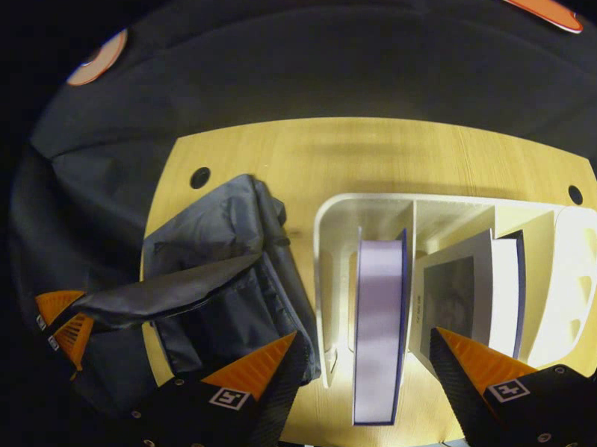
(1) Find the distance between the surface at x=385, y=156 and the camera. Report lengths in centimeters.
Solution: 41 centimetres
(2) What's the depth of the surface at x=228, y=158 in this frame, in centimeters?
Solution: 49 centimetres
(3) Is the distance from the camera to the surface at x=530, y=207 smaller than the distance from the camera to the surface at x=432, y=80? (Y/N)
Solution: Y
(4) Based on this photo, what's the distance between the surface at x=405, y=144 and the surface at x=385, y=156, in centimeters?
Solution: 5 centimetres
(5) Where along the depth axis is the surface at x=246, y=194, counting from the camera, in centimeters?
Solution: 40 centimetres
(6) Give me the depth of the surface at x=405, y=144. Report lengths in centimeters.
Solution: 41 centimetres
